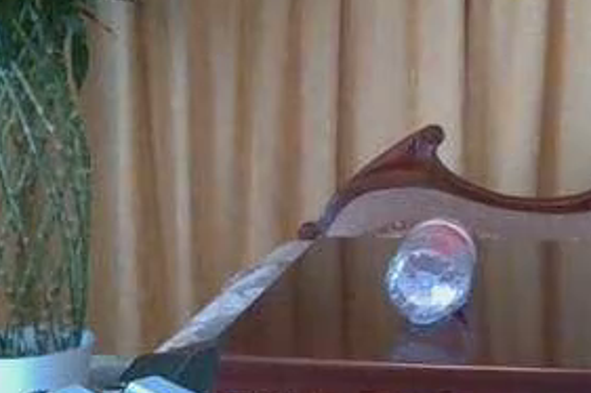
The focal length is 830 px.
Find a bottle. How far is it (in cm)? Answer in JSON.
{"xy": [430, 274], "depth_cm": 62.9}
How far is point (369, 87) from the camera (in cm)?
268.9
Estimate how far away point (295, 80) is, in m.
2.696
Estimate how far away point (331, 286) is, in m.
0.745
